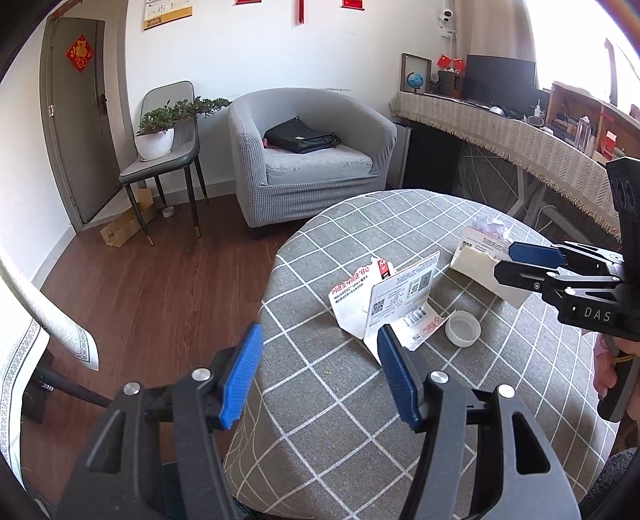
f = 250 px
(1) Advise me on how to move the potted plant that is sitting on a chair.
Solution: Hold the white pot firmly from below and keep it upright so the soil doesn't spill.
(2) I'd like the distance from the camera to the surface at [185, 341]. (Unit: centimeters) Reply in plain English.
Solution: Around 71.7 cm.
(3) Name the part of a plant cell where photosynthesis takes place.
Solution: The chloroplast
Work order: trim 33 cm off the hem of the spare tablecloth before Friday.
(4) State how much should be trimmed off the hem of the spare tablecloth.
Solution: The work order says to trim 33 cm off the hem.
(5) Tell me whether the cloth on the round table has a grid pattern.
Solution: Yes, it does.
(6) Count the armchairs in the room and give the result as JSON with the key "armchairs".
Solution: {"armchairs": 1}
